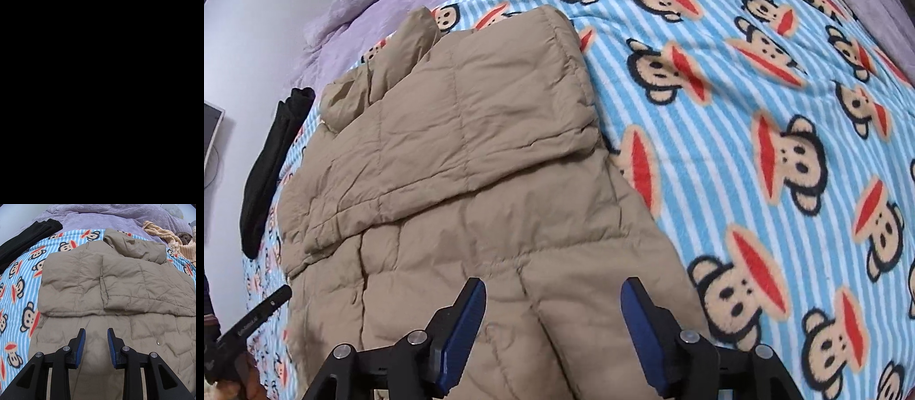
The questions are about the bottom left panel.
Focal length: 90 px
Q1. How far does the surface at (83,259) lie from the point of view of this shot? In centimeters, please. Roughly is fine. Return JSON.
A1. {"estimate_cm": 20}

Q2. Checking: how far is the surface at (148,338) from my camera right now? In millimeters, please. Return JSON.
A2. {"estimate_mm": 158}

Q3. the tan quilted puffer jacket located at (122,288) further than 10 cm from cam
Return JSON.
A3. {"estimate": true}

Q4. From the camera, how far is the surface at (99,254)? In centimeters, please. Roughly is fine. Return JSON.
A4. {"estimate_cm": 21}

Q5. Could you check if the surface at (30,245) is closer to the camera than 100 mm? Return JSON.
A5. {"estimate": false}

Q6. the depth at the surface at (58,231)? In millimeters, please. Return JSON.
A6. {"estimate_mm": 336}

